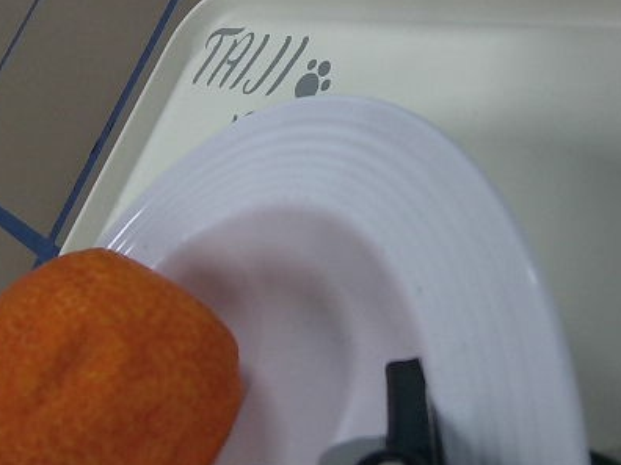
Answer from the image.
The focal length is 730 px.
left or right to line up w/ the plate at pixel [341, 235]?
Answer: Hmm, left.
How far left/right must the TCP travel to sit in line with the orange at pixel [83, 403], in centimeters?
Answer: For the orange at pixel [83, 403]: 7.2 centimeters left.
